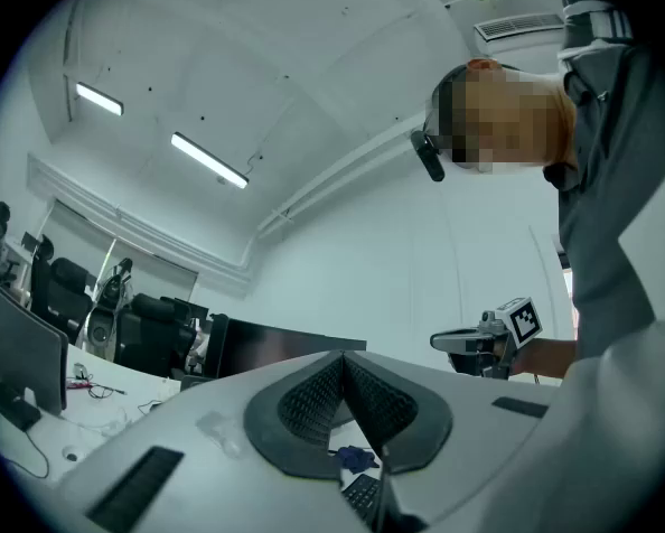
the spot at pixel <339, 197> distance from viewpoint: 2.2 meters
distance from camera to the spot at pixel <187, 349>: 1.1 meters
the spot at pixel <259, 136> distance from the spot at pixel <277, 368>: 2.6 meters
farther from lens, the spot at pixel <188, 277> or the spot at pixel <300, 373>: the spot at pixel <188, 277>
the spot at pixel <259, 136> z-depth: 1.8 meters
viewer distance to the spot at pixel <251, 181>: 2.4 meters
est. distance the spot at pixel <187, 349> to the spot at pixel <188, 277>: 1.9 meters
